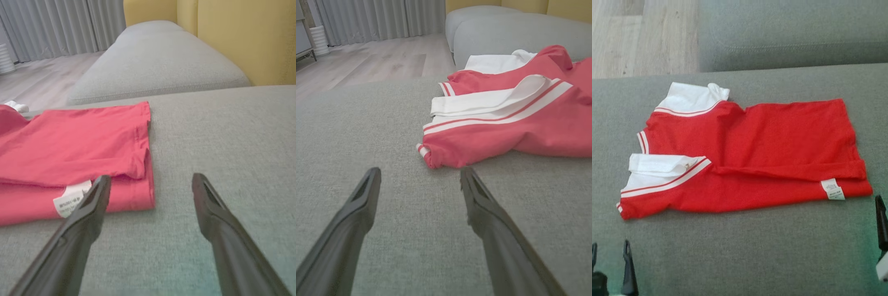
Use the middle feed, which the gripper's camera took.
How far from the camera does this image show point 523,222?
144 millimetres

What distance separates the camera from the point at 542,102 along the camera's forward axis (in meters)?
0.21

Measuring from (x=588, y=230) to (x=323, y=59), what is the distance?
10.338ft

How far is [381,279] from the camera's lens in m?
0.12

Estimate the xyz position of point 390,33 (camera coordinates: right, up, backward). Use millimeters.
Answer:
(-892, 1903, -3307)

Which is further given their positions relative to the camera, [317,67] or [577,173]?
[317,67]

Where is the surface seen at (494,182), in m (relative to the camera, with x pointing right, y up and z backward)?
(0.041, -0.029, -0.169)

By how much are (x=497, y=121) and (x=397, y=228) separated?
0.444 ft

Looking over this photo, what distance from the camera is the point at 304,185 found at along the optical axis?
0.18m

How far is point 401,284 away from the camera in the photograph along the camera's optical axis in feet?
0.39

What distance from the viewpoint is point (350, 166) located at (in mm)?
192

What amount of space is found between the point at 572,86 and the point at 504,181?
0.426 feet

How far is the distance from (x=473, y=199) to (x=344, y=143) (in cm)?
19.1

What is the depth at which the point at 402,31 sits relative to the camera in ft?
10.80

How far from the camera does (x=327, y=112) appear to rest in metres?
0.30

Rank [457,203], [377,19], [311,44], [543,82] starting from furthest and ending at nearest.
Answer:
[377,19], [311,44], [543,82], [457,203]

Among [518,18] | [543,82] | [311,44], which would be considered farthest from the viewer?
[311,44]

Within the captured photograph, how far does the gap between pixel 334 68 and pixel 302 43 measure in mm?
656

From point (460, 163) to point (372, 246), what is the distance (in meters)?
0.10

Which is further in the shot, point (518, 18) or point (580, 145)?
point (518, 18)

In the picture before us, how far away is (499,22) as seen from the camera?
0.99m

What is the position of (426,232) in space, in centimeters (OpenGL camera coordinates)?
(-1.2, -6.1, -14.0)

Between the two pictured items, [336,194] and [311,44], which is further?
[311,44]
